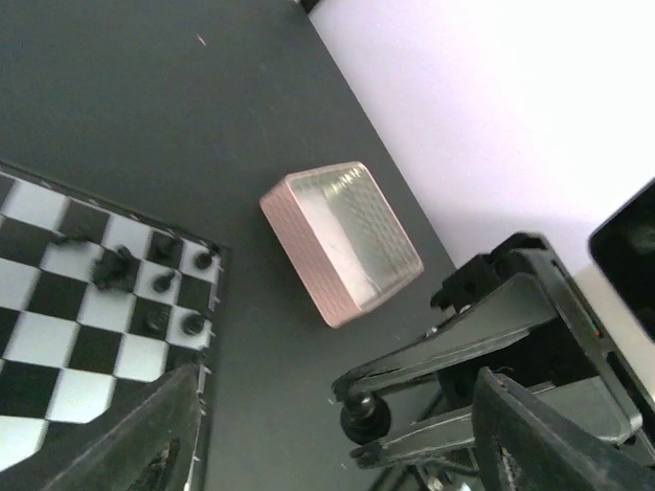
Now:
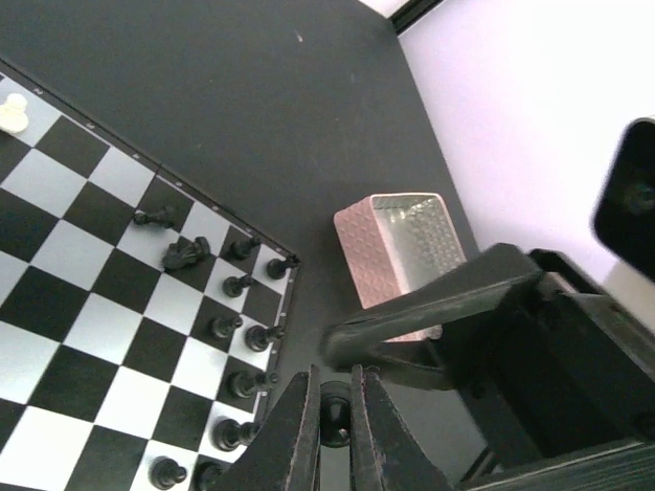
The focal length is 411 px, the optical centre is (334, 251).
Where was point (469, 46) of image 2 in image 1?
[377, 14]
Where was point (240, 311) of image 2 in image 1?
[172, 303]
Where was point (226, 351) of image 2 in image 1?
[163, 339]
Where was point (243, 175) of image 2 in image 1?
[160, 181]
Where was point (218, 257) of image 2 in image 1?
[142, 259]
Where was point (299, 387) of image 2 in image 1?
on the gripper
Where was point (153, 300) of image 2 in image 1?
[84, 308]
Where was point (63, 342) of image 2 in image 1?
[2, 358]
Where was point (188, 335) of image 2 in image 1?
[125, 332]
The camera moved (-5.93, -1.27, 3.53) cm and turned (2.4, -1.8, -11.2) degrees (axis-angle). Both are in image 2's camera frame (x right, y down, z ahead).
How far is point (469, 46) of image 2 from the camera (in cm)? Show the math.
In image 1: (377, 14)
Lens distortion: small
With the camera's turn undone = (377, 14) rotated by (-2.4, 1.8, 11.2) degrees = (432, 49)
Shift in x = 432 - 469 = -37 px
Pixels from centre = 432 - 334 = 98 px
Depth = (focal length × move right - pixels from centre × move ahead) / shift = (411 × (-5.93) - 98 × 3.53) / (-37) = (-2437.23 - 345.94) / (-37) = -2783.17 / (-37) = 75.2 cm
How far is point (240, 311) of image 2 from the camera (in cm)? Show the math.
In image 1: (172, 303)
Lens distortion: small
With the camera's turn undone = (172, 303) rotated by (-2.4, 1.8, 11.2) degrees = (177, 289)
Shift in x = 177 - 240 = -63 px
Pixels from centre = 177 - 334 = -157 px
Depth = (focal length × move right - pixels from centre × move ahead) / shift = (411 × (-5.93) - (-157) × 3.53) / (-63) = (-2437.23 - (-554.21)) / (-63) = -1883.02 / (-63) = 29.9 cm
